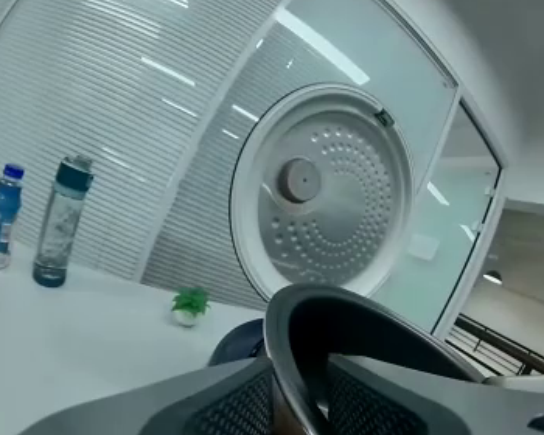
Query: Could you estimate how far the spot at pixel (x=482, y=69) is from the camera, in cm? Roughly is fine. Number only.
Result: 122
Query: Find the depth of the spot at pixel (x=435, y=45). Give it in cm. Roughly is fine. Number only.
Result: 109
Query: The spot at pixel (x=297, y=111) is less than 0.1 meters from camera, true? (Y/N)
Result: N.
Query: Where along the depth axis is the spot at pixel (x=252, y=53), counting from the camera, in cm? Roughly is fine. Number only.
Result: 86
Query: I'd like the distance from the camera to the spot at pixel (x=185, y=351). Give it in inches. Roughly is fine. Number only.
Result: 16
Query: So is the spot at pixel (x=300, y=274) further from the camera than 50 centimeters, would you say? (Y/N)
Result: N.
